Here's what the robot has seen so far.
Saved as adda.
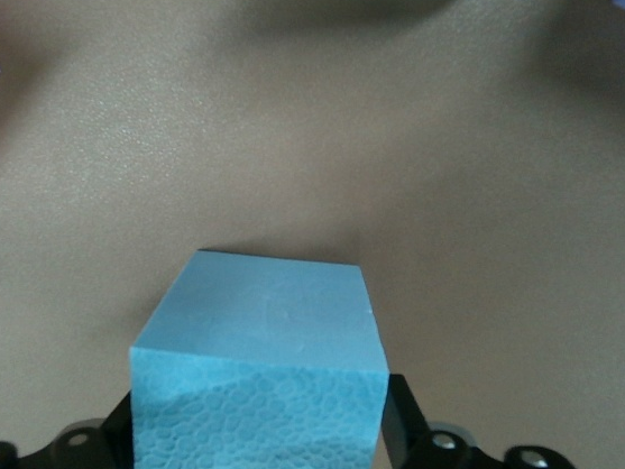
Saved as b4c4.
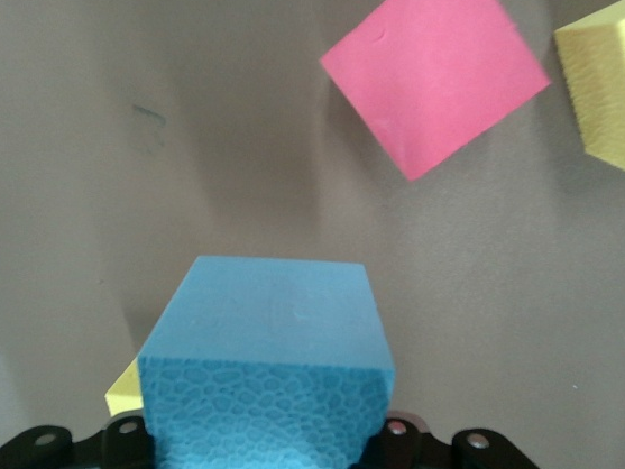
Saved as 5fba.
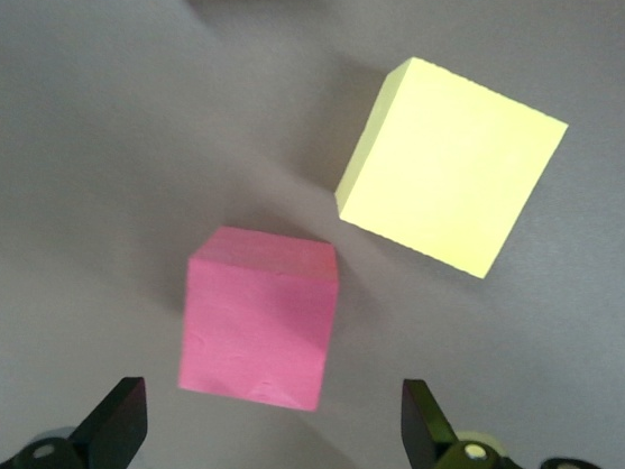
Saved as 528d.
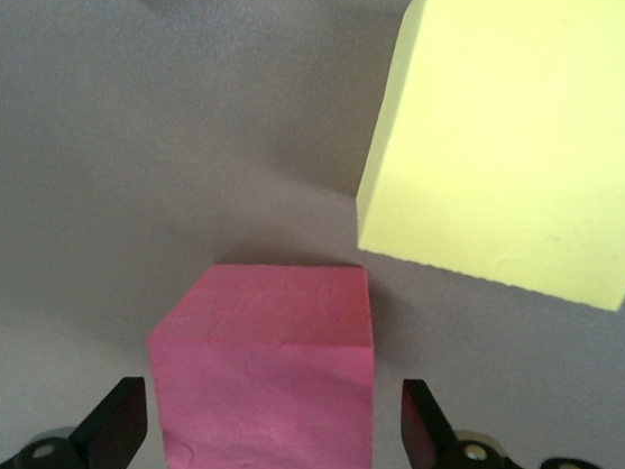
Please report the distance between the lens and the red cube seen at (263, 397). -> 4.4 inches.
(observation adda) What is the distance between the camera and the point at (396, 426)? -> 5.2 inches.
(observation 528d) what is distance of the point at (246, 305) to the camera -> 5.2 inches.
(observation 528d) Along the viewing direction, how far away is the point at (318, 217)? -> 6.3 inches.
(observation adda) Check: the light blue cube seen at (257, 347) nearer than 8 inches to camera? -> Yes.
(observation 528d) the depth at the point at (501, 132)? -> 3.5 inches.
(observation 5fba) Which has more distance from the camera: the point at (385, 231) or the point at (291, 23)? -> The point at (291, 23).
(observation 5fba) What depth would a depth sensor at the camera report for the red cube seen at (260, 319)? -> 6.8 inches.
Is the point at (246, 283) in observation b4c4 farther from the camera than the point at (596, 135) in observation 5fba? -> No.
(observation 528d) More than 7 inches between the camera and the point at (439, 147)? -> No.
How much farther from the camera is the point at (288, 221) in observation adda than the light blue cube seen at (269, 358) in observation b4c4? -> 2.0 inches.
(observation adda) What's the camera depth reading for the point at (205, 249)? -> 6.0 inches.
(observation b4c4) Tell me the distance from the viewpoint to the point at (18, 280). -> 11.7 inches.
